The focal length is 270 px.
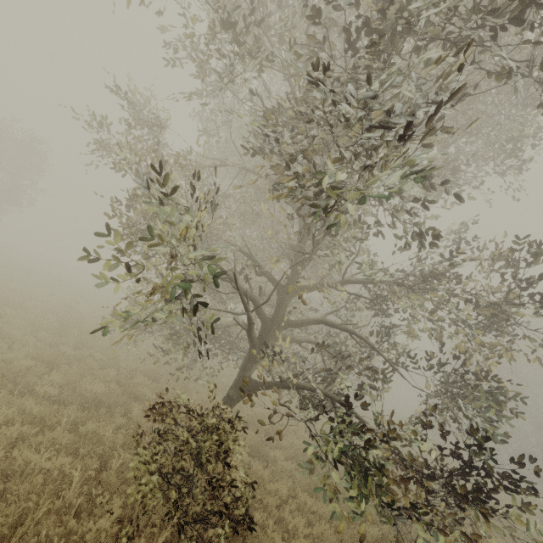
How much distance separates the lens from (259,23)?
16.3 feet

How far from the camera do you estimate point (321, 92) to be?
8.19 feet

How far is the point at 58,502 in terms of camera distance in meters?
4.57

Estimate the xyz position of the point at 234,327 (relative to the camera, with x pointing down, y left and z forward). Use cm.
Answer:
(233, 153, 1122)

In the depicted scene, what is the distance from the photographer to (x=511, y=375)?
80.4 feet

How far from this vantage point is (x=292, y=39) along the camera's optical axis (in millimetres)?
5230

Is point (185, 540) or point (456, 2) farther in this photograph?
point (185, 540)

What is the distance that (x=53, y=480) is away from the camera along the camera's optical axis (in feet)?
15.2

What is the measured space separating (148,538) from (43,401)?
483 cm

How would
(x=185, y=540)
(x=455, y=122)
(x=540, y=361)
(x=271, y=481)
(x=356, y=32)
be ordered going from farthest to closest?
(x=455, y=122)
(x=271, y=481)
(x=540, y=361)
(x=185, y=540)
(x=356, y=32)

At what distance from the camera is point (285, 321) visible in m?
7.91

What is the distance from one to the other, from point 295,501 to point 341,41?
43.6 feet

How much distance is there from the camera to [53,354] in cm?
934

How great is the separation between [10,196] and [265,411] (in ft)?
82.4

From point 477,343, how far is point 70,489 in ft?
26.7

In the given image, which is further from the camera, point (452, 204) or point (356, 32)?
point (452, 204)

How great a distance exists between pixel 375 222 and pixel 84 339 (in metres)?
13.3

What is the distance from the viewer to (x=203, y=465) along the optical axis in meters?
4.05

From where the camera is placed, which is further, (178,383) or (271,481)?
(178,383)

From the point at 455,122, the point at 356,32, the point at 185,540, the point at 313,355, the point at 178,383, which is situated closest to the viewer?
the point at 356,32

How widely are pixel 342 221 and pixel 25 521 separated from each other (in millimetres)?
6142

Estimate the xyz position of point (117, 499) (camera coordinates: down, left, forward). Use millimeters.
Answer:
(3986, 2694, 4750)
